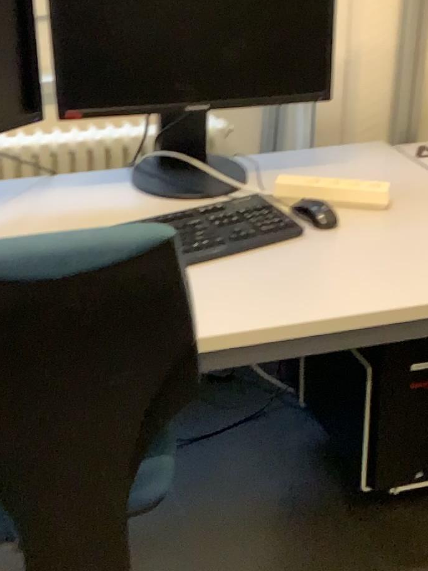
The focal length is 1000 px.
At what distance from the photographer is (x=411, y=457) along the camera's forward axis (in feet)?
6.65

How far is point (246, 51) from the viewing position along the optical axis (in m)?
1.98

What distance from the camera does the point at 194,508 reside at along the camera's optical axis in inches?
88.8

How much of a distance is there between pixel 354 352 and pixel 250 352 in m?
0.51

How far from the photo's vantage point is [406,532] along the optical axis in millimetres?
2201

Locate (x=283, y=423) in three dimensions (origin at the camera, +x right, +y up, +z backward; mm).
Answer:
(183, -362, -2600)

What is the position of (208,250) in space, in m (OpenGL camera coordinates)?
(-0.01, 0.06, -1.77)

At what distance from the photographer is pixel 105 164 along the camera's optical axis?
7.72 feet

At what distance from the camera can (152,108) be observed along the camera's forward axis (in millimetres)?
1979

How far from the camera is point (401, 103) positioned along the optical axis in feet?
7.77

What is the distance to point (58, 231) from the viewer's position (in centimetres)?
129

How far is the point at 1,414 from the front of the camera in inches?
51.7

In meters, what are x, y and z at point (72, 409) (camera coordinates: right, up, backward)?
(-0.19, -0.16, -1.31)
